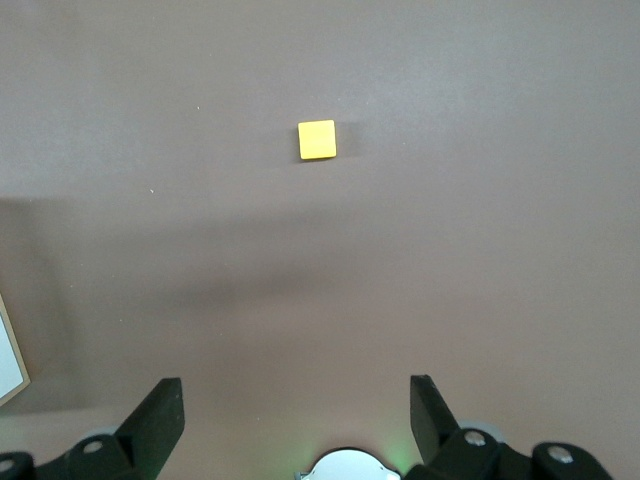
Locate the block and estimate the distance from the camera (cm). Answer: (317, 140), 54.8 cm
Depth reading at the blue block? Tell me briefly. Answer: I can't tell, because I don't see any blue block.
